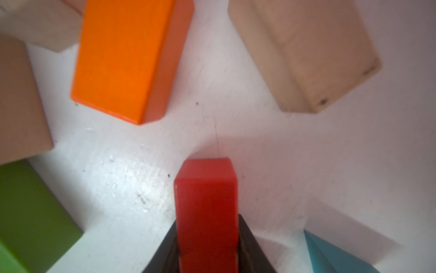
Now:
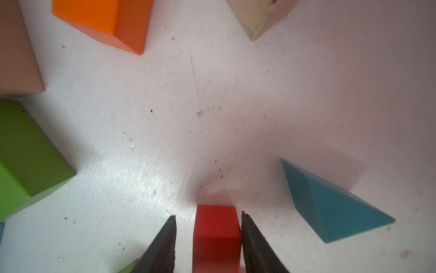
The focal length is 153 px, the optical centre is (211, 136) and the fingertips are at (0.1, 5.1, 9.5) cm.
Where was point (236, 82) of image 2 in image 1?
[262, 151]
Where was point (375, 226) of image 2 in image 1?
out of view
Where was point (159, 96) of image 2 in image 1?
[178, 161]
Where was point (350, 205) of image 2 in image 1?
out of view
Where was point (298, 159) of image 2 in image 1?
[322, 232]
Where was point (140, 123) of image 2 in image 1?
[155, 187]
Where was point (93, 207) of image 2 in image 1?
[100, 268]
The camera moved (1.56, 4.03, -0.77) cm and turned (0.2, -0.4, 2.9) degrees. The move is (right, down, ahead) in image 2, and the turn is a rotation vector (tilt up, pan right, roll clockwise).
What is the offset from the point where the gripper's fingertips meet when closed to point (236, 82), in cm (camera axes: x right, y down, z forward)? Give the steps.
In image 1: (262, 151)
Lens distortion: small
Without the rotation = (262, 151) rotated by (-0.2, 0.4, -2.9) degrees = (264, 149)
Disparity in y = 149 - 82 = 67 px
Pixels from centre = 149 - 136 = 13 px
Depth = (focal length · move down - pixels from centre · move ahead) / disparity = (153 · 4.03 - 13 · (-0.77)) / 67 = (616.59 - (-10.01)) / 67 = 626.6 / 67 = 9.4 cm
Right of the camera ≈ 1.5 cm
Down from the camera ≈ -3.1 cm
From the fingertips = (right, down, depth) - fingertips = (1.5, -3.1, 9.4) - (0.1, 5.1, 9.5) = (1.4, -8.2, -0.1) cm
Between the fingers? no
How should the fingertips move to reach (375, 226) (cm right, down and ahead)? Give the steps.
In image 1: out of view, so can't triangulate
Depth ≈ 8.3 cm
Right of the camera ≈ 8.9 cm
Down from the camera ≈ 4.5 cm
From the fingertips = (right, down, depth) - fingertips = (8.9, 4.5, 8.3) - (0.1, 5.1, 9.5) = (8.8, -0.6, -1.2) cm
Between the fingers? no
